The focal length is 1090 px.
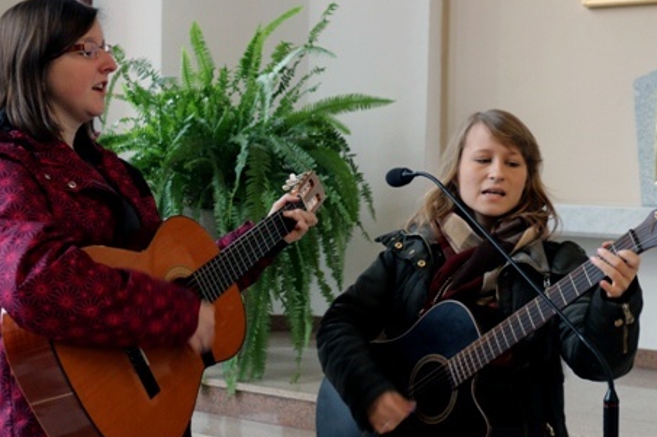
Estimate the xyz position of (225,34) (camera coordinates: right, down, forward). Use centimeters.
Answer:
(-51, -92, 545)

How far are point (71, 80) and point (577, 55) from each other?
3.73 m

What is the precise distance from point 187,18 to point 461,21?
1.34 metres

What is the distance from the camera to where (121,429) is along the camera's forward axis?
65.3 inches

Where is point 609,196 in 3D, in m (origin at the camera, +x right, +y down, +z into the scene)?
(1.30, -0.10, 5.00)

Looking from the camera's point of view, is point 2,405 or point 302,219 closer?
point 2,405

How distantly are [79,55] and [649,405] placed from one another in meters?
2.90

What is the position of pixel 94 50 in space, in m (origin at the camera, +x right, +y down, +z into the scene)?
(-0.37, -0.27, 1.76)

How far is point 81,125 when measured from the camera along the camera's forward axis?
187 centimetres

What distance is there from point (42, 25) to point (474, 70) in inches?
152

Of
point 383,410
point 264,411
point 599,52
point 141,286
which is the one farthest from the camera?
point 599,52

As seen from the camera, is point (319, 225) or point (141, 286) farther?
point (319, 225)

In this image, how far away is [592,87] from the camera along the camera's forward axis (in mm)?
5037

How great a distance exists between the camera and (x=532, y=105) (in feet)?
17.1

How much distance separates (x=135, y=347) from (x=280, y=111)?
2.81 metres

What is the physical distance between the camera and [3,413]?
1657 millimetres

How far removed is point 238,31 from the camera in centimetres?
552

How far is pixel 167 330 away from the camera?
1618mm

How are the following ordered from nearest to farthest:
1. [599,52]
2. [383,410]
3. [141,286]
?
[141,286] → [383,410] → [599,52]

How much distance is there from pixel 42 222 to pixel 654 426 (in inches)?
104

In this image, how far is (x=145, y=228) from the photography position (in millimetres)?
1840

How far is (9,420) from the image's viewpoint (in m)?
1.65

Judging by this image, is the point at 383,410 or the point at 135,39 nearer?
the point at 383,410
